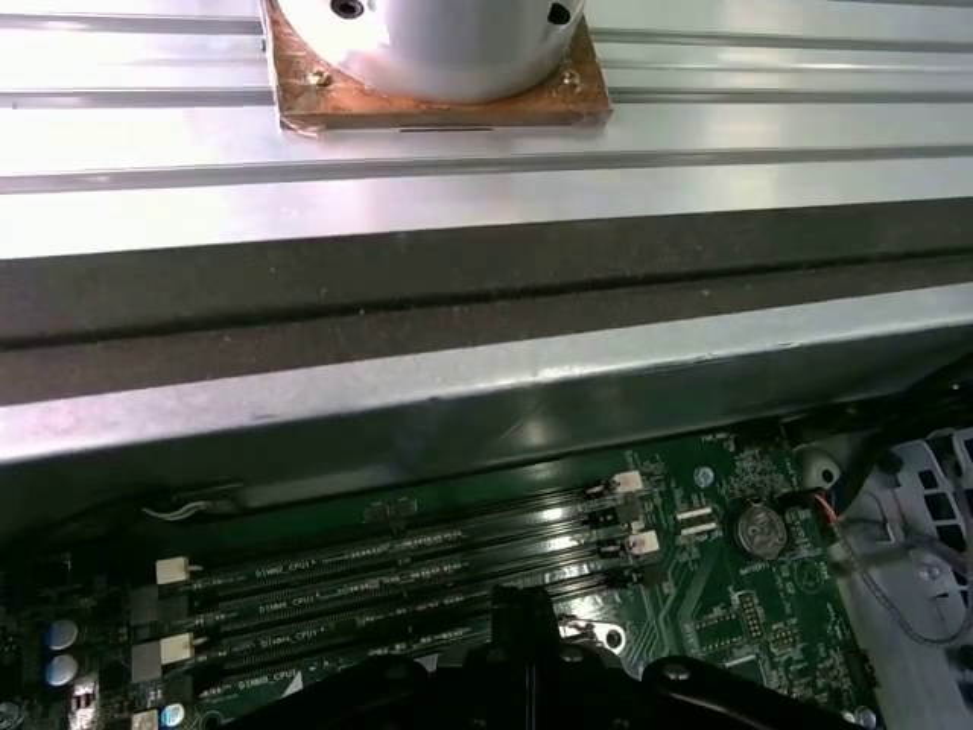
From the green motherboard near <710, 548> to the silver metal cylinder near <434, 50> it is 227 mm.
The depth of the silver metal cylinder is 249 mm.
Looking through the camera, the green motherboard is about 222 mm away.
